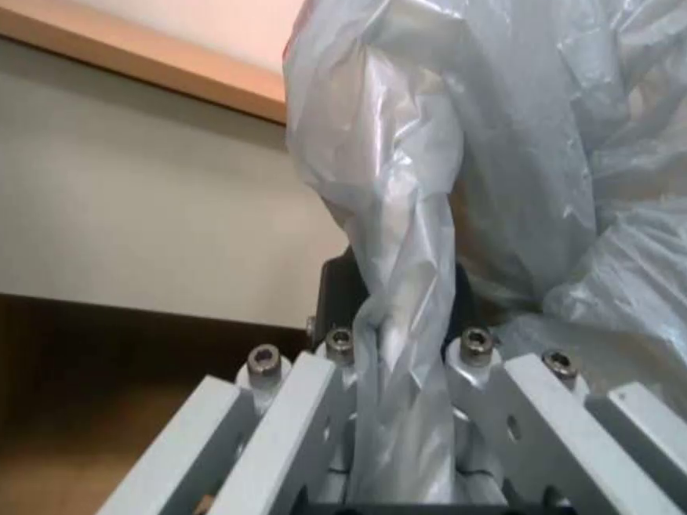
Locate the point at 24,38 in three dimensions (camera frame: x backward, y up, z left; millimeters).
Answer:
(-242, 102, 199)

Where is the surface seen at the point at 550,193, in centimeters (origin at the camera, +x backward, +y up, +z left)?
(-13.3, 1.7, -7.4)

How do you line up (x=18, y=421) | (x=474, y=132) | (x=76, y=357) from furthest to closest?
1. (x=76, y=357)
2. (x=18, y=421)
3. (x=474, y=132)

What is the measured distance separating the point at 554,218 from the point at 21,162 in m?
0.336

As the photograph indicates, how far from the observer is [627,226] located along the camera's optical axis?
5.66 inches

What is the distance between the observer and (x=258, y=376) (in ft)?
0.302

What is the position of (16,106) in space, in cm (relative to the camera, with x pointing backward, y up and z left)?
(-26.5, 7.7, 22.2)

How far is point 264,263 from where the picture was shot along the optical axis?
348 millimetres

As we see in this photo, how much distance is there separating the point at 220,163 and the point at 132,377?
0.405m

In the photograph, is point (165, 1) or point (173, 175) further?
point (165, 1)

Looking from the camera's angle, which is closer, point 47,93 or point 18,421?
point 47,93

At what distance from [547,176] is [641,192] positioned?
4.9cm

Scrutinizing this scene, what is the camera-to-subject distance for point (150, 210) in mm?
306

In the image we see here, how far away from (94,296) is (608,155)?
0.351m

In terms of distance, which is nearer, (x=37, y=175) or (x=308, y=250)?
(x=37, y=175)

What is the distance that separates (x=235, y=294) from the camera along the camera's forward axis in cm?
34.9

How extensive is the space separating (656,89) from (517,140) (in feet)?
0.220

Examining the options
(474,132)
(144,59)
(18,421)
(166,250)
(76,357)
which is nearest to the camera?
(474,132)

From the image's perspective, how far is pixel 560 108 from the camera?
4.89 inches

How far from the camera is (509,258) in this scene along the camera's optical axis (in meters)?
0.148

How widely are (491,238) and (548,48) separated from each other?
0.052m

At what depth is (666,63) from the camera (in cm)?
13.8

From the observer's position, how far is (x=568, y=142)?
0.128m
